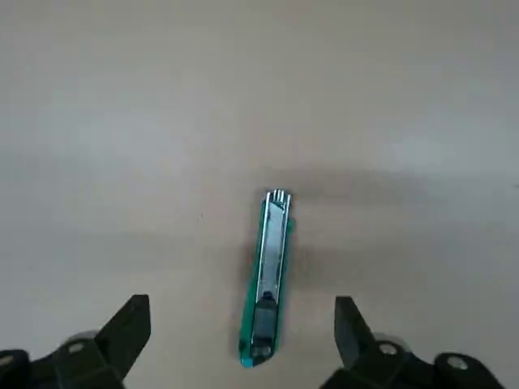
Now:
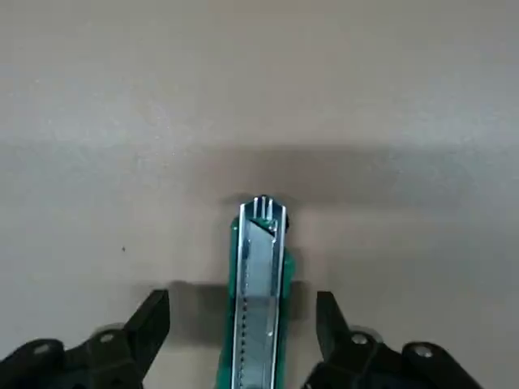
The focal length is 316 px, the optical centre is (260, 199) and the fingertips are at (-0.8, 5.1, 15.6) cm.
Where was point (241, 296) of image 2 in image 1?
[264, 249]
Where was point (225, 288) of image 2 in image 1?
[253, 244]
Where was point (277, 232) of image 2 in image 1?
[286, 207]
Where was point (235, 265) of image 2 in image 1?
[262, 229]
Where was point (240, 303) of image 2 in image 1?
[263, 253]
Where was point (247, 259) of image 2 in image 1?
[268, 225]
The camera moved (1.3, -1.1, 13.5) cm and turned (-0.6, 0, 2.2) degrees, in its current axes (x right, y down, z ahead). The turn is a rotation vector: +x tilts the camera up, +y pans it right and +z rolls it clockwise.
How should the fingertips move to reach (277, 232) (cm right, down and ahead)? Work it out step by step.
Match in image 1: (286, 207)
Lens distortion: small
Corrected for the turn = (286, 207) rotated by (0.6, 0, -2.2) degrees = (286, 203)
Disparity in y = 203 − 232 = -29 px
Pixels from centre = 203 − 199 = 4 px
Depth = (focal length × move down − pixels from centre × move ahead) / disparity = (316 × (-1.1) − 4 × 13.5) / (-29) = (-347.6 − 54) / (-29) = -401.6 / (-29) = 13.8 cm
Right of the camera = (x − centre x) × depth / focal length = (277 − 260) × 13.8 / 316 = 0.7 cm
Down from the camera = (y − centre y) × depth / focal length = (232 − 199) × 13.8 / 316 = 1.4 cm
Offset = (right, down, depth) − fingertips = (0.7, 1.4, 13.8) − (-0.8, 5.1, 15.6) = (1.5, -3.7, -1.8) cm
Between the fingers? no
